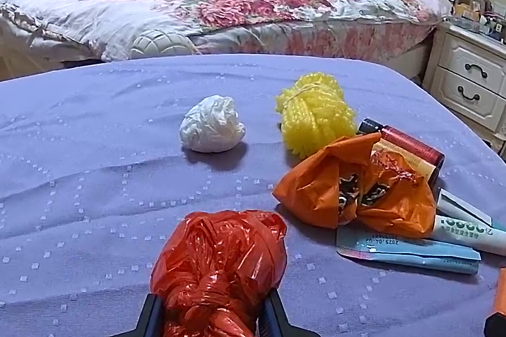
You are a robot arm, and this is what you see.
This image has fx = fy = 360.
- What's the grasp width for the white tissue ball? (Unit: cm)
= 4.2
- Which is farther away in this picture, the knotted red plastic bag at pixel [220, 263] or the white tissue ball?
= white tissue ball
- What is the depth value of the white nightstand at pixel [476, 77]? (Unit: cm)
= 131.9
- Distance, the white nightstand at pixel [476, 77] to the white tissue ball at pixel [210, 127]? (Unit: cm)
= 179.2
